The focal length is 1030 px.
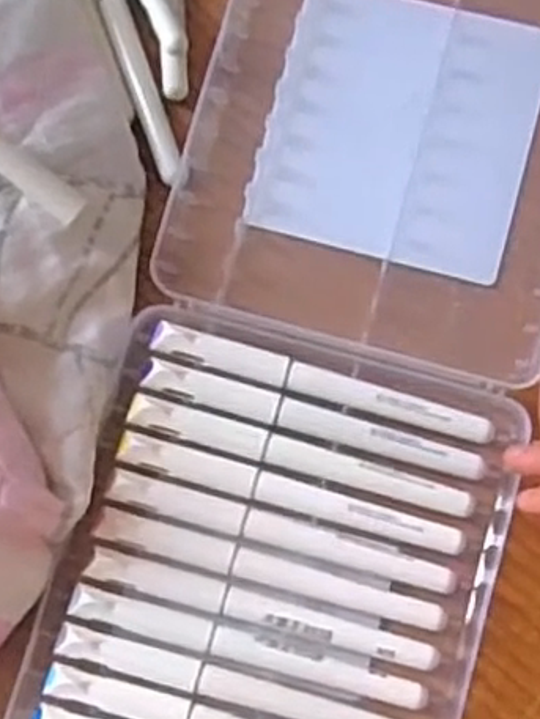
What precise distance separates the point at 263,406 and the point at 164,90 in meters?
0.137

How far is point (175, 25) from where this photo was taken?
0.422 metres

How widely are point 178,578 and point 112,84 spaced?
0.196 metres

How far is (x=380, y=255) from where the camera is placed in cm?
41.1

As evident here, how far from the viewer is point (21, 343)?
38.7cm

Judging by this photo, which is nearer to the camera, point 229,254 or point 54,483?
point 54,483

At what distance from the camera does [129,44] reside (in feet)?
1.407

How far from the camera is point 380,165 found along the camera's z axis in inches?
16.52

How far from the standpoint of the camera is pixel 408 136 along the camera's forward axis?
421 millimetres

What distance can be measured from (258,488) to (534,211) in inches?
6.12

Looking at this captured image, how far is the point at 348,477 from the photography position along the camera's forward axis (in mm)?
383

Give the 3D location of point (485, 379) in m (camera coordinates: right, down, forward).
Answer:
(0.082, 0.008, 0.388)

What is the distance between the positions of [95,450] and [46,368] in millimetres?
35

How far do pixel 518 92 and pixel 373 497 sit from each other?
0.175 m

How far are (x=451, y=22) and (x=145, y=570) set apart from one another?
0.251 metres

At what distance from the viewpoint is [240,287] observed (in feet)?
1.351

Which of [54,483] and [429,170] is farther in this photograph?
[429,170]

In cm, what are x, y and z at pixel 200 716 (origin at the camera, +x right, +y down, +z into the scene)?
(-2.5, 12.8, 36.2)

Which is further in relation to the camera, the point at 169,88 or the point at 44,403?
the point at 169,88

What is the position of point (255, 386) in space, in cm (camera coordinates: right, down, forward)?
(-0.5, 1.0, 38.9)

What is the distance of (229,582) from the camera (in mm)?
372
